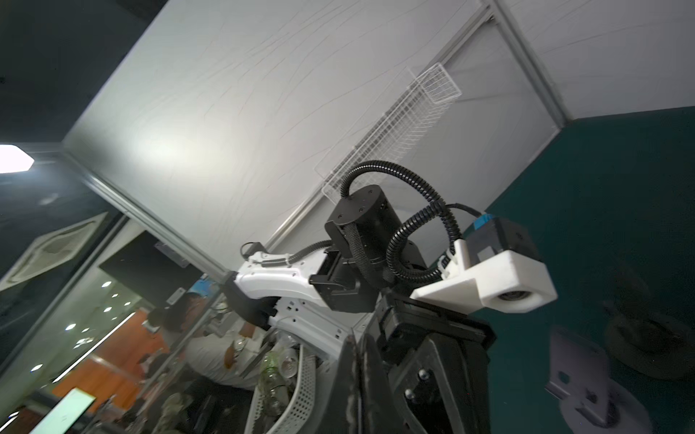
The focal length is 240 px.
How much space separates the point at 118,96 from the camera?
0.631 metres

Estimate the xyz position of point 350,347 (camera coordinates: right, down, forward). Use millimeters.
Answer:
(-2, 45, 87)

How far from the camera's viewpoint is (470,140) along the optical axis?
27.73 inches

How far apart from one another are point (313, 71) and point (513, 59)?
0.542m

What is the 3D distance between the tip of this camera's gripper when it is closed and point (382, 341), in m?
0.101

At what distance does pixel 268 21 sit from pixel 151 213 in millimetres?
586

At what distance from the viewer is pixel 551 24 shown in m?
0.568

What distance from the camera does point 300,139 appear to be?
67.1 cm

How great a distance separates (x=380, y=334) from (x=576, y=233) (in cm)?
52.0

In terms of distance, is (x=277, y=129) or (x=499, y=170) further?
(x=499, y=170)

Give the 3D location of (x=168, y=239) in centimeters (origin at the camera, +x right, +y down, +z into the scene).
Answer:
(-53.5, 7.6, 69.5)

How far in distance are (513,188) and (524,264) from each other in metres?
0.672

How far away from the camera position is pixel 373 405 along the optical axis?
61 millimetres

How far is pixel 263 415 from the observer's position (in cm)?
72.4

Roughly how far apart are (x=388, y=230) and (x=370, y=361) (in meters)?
0.175

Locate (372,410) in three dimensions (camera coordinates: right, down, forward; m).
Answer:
(0.004, 0.045, 0.059)

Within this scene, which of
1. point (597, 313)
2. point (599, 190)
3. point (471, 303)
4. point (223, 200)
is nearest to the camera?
point (471, 303)

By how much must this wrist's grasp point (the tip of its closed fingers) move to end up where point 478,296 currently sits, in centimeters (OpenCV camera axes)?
(8.5, 0.5, 7.5)

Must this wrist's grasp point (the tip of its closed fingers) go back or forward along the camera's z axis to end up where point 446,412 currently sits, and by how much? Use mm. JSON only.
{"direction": "forward", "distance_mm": 64}

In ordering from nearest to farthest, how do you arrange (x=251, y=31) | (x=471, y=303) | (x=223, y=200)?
1. (x=471, y=303)
2. (x=251, y=31)
3. (x=223, y=200)

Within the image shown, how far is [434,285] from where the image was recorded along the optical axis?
0.595ft

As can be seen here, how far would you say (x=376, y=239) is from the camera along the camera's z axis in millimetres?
249

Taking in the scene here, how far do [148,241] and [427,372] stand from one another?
0.988 meters

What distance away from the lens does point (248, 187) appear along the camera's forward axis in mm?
695

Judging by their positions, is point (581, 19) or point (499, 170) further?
point (499, 170)

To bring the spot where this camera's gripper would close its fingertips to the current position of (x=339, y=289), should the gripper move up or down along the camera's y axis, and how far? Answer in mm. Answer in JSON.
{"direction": "down", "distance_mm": 39}
